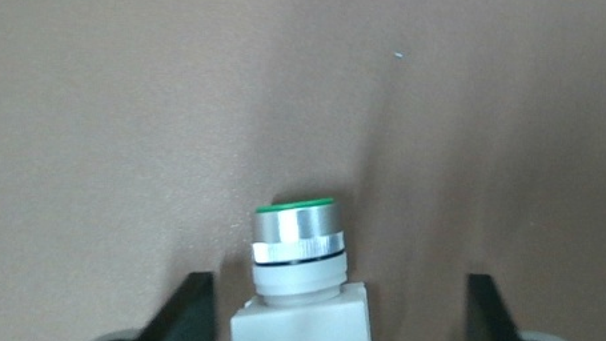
| fingertip centering move for the green button located at 297,268 | Left by 1.1 cm, up by 1.6 cm |
| lens-to-green button located at 297,268 distance | 14.4 cm |
